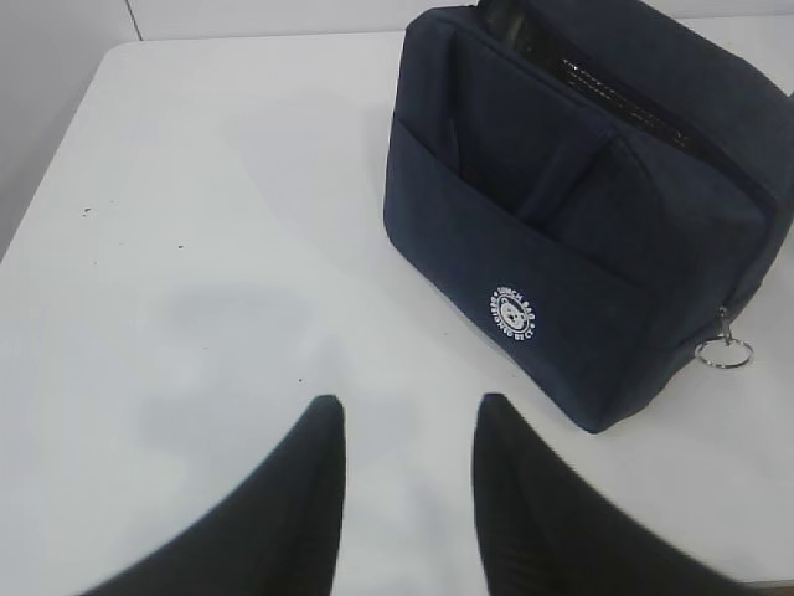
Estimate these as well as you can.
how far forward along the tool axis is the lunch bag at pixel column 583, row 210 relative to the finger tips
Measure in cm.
about 19.3 centimetres
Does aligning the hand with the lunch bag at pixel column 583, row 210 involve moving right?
yes
